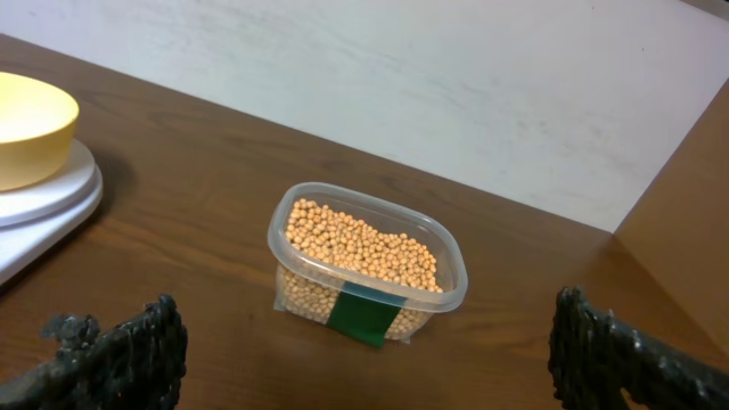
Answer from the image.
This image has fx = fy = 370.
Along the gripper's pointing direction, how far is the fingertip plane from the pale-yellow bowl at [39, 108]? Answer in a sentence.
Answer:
The fingertips would come level with the pale-yellow bowl at [39, 108] after a forward move of 23.0 cm.
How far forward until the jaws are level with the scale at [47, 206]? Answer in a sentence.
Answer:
Ignoring sideways offset, the scale at [47, 206] is ahead of the fingertips along the tool axis by 16.3 cm.
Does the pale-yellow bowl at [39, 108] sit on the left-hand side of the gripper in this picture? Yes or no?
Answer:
yes
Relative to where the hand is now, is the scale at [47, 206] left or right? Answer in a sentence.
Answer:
Relative to the gripper, the scale at [47, 206] is on the left.
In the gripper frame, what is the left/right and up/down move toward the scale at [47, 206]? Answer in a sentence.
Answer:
The in-plane displacement from the gripper axis to the scale at [47, 206] amounts to 22.5 cm to the left and 4.0 cm down.
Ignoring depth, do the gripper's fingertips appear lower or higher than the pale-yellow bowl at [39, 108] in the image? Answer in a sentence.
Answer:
In the image, the gripper's fingertips appear lower than the pale-yellow bowl at [39, 108].
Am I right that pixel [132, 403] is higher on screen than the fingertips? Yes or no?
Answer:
No.
